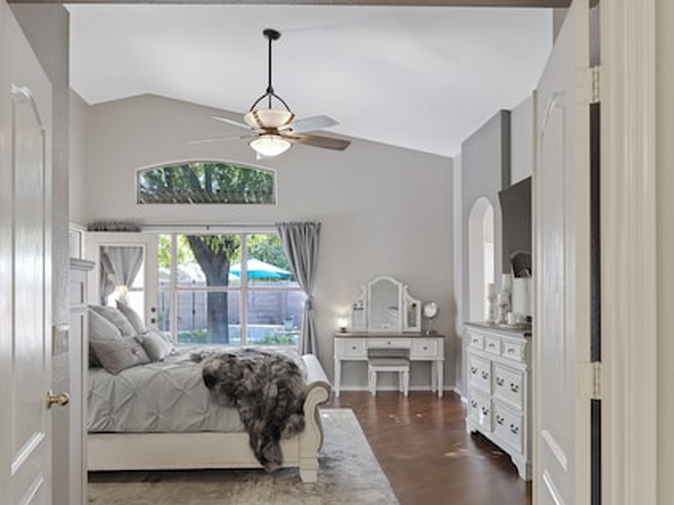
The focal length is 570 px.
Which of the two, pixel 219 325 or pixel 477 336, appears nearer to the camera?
pixel 477 336

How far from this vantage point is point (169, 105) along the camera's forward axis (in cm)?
714

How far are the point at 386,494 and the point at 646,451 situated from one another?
2.48 metres

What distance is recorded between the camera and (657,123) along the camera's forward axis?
133 centimetres

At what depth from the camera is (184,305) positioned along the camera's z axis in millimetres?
7086

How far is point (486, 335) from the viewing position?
15.4ft

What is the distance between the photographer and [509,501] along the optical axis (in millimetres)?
3441

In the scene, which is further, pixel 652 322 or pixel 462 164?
pixel 462 164

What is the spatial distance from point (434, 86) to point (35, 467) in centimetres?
440

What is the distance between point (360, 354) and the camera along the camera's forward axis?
266 inches

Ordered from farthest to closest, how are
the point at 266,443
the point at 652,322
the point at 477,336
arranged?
the point at 477,336 → the point at 266,443 → the point at 652,322

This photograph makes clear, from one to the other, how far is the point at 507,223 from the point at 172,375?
318 cm

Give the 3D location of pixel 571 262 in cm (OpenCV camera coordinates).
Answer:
(57, 3, 144)

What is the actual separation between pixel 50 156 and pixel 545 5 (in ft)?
5.11

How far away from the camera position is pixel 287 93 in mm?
5965

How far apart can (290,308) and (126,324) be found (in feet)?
9.93

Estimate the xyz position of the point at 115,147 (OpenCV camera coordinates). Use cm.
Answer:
(-276, -130, 704)

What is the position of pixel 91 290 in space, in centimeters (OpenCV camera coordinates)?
(-287, 45, 649)

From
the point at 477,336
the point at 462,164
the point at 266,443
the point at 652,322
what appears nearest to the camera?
the point at 652,322

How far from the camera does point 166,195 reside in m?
7.11

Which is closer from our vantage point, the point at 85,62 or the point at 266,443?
the point at 266,443

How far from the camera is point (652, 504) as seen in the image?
1269mm

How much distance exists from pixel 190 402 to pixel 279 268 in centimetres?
372
